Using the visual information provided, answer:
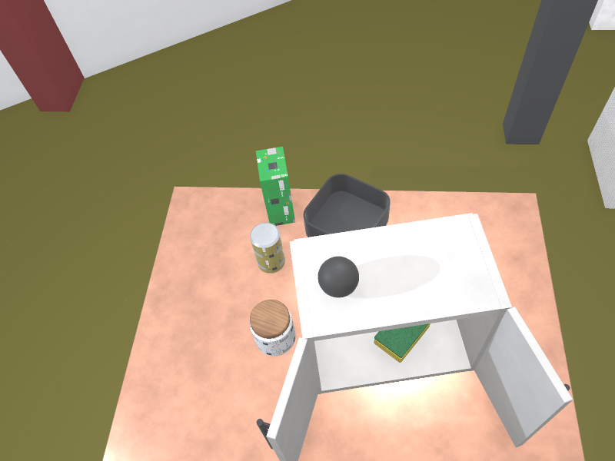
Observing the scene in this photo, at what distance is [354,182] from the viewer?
1352mm

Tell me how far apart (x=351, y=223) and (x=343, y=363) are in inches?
14.01

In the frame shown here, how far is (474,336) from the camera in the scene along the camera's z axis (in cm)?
106.0

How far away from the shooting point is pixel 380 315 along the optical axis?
0.895m

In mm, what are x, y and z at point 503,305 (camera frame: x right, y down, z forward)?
(314, 120, 889)

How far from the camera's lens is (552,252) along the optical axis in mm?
2317

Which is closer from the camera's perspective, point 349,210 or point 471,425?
point 471,425

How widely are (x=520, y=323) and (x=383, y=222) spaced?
497mm

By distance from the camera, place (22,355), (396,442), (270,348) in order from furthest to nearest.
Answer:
(22,355), (270,348), (396,442)

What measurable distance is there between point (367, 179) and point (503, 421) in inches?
65.07

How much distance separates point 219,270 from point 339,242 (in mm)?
429

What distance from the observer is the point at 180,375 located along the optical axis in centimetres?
117.2

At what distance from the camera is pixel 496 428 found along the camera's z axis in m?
1.069

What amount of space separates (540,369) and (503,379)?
0.532 ft

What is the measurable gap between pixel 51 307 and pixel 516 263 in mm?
1913

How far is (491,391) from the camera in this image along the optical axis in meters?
1.072

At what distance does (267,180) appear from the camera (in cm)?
121.4

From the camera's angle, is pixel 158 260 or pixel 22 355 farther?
pixel 22 355

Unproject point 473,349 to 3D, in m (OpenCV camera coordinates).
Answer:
(0.324, 0.232, 1.084)

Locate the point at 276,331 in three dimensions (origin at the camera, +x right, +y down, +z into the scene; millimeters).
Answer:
(-62, 200, 1097)

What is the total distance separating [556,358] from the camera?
113.5cm

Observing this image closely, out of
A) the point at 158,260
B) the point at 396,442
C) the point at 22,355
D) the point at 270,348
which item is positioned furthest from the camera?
the point at 22,355
